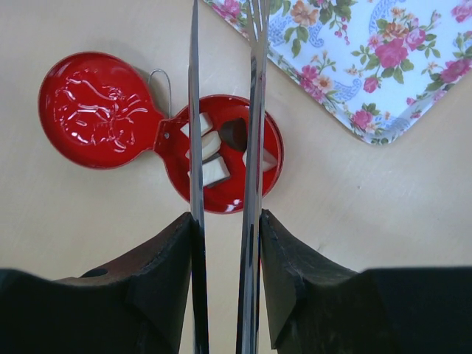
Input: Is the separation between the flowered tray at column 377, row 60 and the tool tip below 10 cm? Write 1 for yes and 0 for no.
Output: 0
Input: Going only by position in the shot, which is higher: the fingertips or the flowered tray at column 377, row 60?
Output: the flowered tray at column 377, row 60
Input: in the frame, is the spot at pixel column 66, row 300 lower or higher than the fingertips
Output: lower
